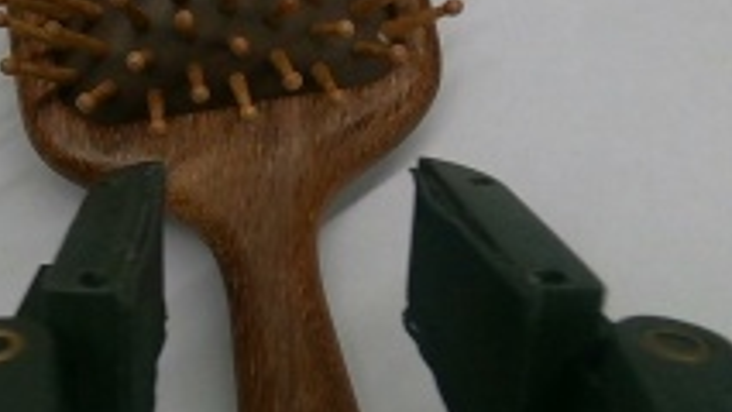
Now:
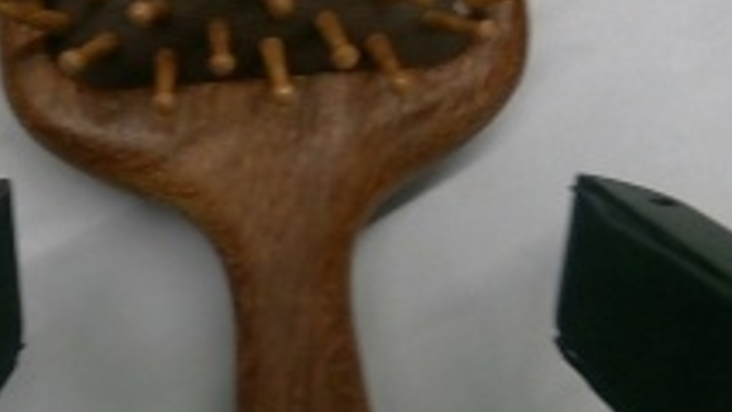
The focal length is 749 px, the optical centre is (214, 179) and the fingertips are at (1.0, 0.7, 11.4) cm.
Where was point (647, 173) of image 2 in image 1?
[547, 159]
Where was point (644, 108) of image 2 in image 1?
[544, 105]
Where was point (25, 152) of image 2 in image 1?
[46, 184]
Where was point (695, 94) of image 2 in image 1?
[584, 92]
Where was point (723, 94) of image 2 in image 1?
[606, 89]
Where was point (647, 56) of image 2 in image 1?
[543, 63]
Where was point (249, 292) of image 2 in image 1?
[237, 273]
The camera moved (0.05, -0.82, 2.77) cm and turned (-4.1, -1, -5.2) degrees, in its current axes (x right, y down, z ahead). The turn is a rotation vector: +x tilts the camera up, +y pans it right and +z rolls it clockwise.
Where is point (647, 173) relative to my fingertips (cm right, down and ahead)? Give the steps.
Match in image 1: (547, 159)
Lens distortion: small
Corrected for the turn = (547, 159) rotated by (4.1, 1, 5.2) degrees = (567, 136)
Disparity in x = 567 - 647 = -80 px
Pixels from centre = 567 - 214 = 353 px
Depth = (focal length * move right - pixels from centre * move ahead) / disparity = (749 * 0.05 - 353 * 2.77) / (-80) = (37.45 - 977.81) / (-80) = -940.36 / (-80) = 11.8 cm
Right of the camera = (x - centre x) * depth / focal length = (647 - 214) * 11.8 / 749 = 6.8 cm
Down from the camera = (y - centre y) * depth / focal length = (173 - 179) * 11.8 / 749 = -0.1 cm
Offset = (right, down, depth) - fingertips = (6.8, -0.1, 11.8) - (1.0, 0.7, 11.4) = (5.8, -0.8, 0.4) cm
Between the fingers? no
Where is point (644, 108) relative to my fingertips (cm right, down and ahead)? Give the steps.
Match in image 1: (544, 105)
Lens distortion: small
Corrected for the turn = (544, 105) rotated by (4.1, 1, 5.2) degrees = (570, 81)
Disparity in x = 570 - 644 = -74 px
Pixels from centre = 570 - 214 = 356 px
Depth = (focal length * move right - pixels from centre * move ahead) / disparity = (749 * 0.05 - 356 * 2.77) / (-74) = (37.45 - 986.12) / (-74) = -948.67 / (-74) = 12.8 cm
Right of the camera = (x - centre x) * depth / focal length = (644 - 214) * 12.8 / 749 = 7.3 cm
Down from the camera = (y - centre y) * depth / focal length = (108 - 179) * 12.8 / 749 = -1.2 cm
Offset = (right, down, depth) - fingertips = (7.3, -1.2, 12.8) - (1.0, 0.7, 11.4) = (6.3, -1.9, 1.4) cm
Between the fingers? no
